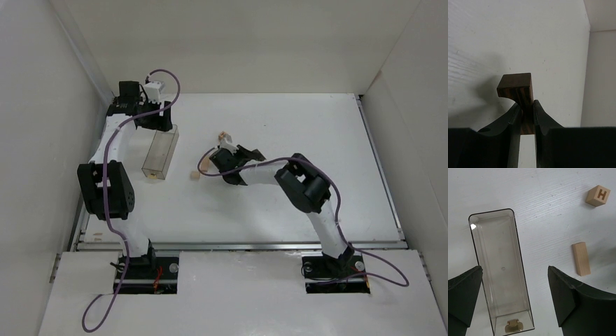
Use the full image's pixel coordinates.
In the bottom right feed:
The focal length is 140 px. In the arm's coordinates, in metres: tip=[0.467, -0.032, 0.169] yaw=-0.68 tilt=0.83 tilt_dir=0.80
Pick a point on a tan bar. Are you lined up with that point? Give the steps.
Tan bar: at (581, 258)
Going straight down, the gripper lands at: (510, 257)
Gap right in the picture ≈ 0.158 m
Gap up in the picture ≈ -0.005 m
Picture right, in the arm's axes = (cos(yaw), sin(yaw)) = (cos(-0.68), sin(-0.68)) = (0.778, -0.629)
Picture up, in the arm's axes = (-sin(yaw), cos(yaw)) = (0.629, 0.778)
Move = gap right × picture right + gap up × picture up = 0.158 × (0.778, -0.629) + (-0.005) × (0.629, 0.778) = (0.120, -0.103) m
New position = tip + move = (0.467, -0.032) + (0.120, -0.103) = (0.587, -0.135) m
Length of the move = √(0.120² + (-0.103)²) = 0.158 m
Lined up (within 0.02 m)? 0.158 ≥ 0.02, so no
